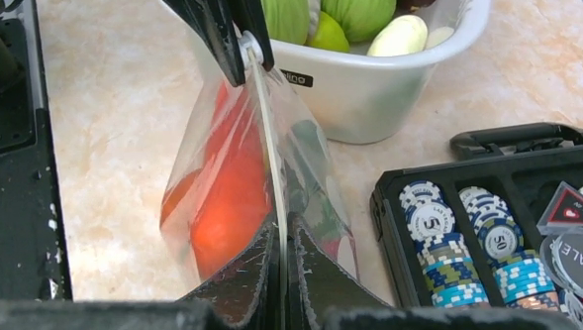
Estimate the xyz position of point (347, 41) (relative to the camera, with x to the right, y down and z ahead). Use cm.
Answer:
(6.6, -14.4, 49.7)

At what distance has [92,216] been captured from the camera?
40.1cm

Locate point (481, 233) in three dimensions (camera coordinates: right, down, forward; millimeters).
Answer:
(153, 55, 341)

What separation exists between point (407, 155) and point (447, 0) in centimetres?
18.4

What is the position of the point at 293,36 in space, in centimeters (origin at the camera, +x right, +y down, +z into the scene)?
(0.2, -11.2, 37.2)

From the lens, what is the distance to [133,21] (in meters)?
0.543

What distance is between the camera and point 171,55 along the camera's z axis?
20.23 inches

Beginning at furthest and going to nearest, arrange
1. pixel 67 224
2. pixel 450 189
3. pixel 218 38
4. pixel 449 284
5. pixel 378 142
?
pixel 378 142 → pixel 67 224 → pixel 450 189 → pixel 449 284 → pixel 218 38

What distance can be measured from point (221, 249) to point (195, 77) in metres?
0.341

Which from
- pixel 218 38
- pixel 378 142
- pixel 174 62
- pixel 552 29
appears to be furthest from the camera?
pixel 552 29

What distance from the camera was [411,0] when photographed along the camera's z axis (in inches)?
19.36

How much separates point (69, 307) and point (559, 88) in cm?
58.2

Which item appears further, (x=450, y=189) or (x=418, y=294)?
(x=450, y=189)

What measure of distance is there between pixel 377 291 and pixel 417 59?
195mm

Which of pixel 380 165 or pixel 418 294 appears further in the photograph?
pixel 380 165

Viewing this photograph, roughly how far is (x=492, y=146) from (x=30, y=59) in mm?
515

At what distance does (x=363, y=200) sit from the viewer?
0.415 meters

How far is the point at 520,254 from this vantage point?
1.030 feet

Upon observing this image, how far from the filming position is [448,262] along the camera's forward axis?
1.023 feet

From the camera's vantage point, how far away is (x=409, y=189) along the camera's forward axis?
1.191ft

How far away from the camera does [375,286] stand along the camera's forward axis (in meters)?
0.370

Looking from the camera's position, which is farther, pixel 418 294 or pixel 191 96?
pixel 191 96

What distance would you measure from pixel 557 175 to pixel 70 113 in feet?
1.620
